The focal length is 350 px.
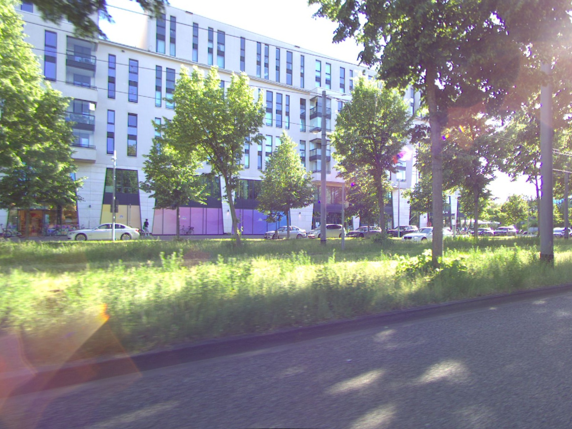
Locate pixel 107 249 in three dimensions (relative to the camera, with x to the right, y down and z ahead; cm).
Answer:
(-685, 130, 1345)

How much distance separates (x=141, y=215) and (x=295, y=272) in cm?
3436

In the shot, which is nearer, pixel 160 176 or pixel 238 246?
pixel 238 246

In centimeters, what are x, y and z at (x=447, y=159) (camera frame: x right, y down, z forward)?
(1242, -407, 2728)

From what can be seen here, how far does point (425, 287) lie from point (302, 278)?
2.35 metres

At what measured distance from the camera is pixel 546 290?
25.1ft

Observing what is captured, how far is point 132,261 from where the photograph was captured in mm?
10806

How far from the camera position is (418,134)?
8.71 meters

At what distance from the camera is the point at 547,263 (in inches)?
363

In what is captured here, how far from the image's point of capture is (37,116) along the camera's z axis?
12908 millimetres

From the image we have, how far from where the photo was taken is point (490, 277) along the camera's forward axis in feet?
26.0

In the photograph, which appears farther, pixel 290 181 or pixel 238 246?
pixel 290 181

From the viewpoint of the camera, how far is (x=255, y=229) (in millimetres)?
45794

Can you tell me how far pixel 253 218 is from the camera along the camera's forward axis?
4575cm

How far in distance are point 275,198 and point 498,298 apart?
28.0 meters

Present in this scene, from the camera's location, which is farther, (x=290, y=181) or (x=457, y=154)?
(x=290, y=181)

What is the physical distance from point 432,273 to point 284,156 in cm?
2530

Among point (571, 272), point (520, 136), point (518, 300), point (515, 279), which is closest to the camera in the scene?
point (518, 300)

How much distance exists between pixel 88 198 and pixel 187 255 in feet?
91.9

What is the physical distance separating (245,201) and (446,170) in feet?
83.8

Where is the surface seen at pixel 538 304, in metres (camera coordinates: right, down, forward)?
(4.70, 1.60, 6.58)

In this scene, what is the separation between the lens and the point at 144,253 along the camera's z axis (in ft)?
44.3

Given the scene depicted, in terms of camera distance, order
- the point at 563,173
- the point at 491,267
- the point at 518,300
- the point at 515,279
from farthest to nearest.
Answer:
the point at 563,173 > the point at 491,267 > the point at 515,279 > the point at 518,300
